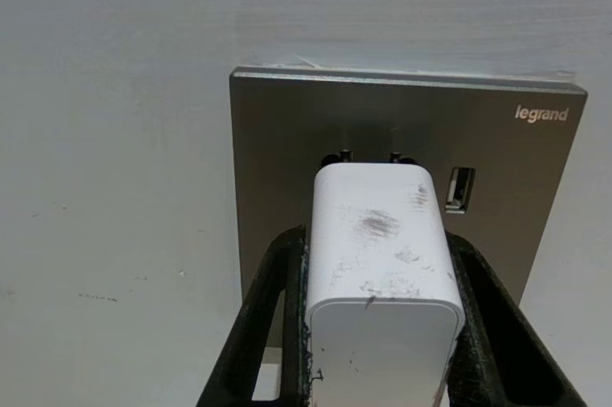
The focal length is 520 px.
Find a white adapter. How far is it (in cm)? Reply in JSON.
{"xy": [383, 293], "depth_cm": 9.4}
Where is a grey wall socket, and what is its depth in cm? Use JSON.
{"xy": [407, 125], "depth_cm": 12.6}
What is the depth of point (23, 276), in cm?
16.3
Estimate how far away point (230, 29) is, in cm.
12.3
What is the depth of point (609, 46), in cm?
12.2
